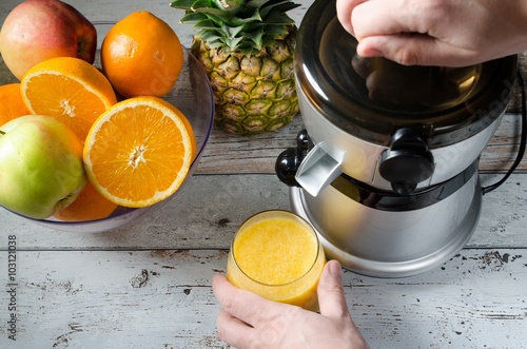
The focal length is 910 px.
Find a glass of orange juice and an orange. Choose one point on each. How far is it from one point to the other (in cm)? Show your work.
Glass of orange juice: pixel (277, 258), depth ≈ 77.2 cm
Orange: pixel (139, 151), depth ≈ 76.4 cm
Offset in the image plane ≈ 14.7 cm
Depth offset = 77.2 - 76.4 = 0.8 cm
Total distance = √(offset in the image plane² + depth offset²) = √(14.7² + 0.8²) = 14.7 cm
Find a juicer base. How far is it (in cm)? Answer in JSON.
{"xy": [402, 264], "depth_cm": 80.3}
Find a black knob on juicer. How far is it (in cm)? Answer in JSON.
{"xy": [407, 161], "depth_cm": 65.3}
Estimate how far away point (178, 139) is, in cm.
77.1
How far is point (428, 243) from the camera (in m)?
0.792
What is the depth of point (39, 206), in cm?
73.7
